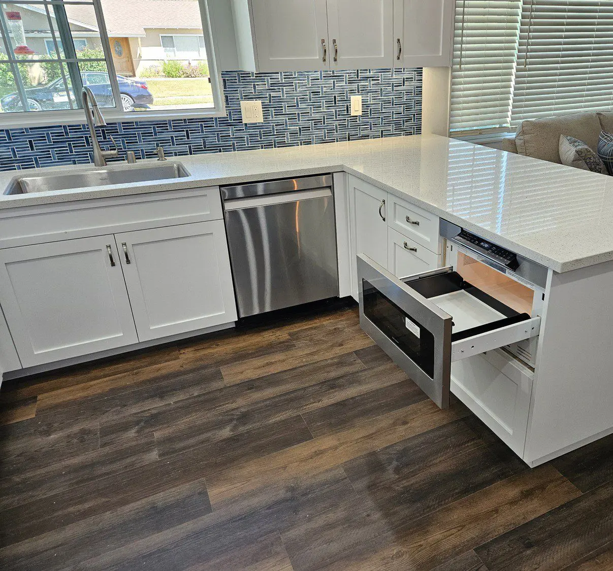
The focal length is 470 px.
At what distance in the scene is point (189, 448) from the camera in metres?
1.86

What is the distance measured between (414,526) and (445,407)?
0.48 metres

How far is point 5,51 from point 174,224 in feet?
4.23

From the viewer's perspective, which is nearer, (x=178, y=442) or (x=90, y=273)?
(x=178, y=442)

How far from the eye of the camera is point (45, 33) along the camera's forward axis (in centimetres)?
245

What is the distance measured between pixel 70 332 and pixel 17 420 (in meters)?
0.45

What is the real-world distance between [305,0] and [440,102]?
45.0 inches

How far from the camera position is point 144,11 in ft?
8.34

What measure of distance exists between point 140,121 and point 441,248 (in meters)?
1.86

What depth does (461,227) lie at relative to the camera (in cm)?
159

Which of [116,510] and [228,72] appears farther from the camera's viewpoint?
[228,72]

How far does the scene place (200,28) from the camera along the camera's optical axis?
104 inches

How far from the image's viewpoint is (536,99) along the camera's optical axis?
3.36 meters

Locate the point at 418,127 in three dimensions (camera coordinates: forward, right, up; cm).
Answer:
(321, 77, 109)

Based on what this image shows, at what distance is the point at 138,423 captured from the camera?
202 cm

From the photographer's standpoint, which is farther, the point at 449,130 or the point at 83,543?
the point at 449,130

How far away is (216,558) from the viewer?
1.42 metres

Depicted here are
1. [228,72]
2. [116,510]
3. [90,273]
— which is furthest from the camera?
[228,72]

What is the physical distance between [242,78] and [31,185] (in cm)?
129

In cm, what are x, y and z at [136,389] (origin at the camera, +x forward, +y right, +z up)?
(224, -81, -50)

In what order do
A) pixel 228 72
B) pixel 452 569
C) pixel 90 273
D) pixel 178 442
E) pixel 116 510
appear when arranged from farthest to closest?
pixel 228 72
pixel 90 273
pixel 178 442
pixel 116 510
pixel 452 569

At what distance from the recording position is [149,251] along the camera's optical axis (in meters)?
2.29

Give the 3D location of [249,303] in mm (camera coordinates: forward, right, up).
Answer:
(2586, -314, -98)
